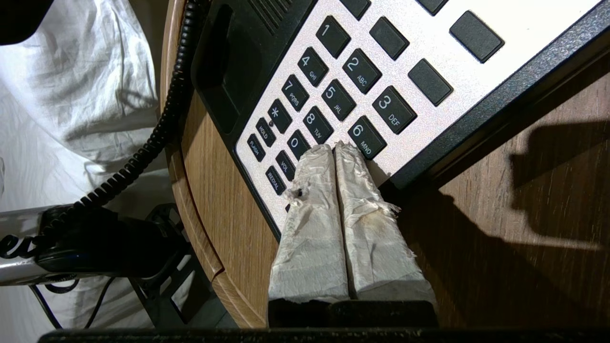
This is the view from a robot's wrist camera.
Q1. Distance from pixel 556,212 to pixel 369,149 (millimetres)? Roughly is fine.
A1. around 76 mm

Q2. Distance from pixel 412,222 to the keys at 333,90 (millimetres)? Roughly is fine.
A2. around 77 mm

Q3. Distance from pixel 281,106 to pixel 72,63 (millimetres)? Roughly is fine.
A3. around 359 mm

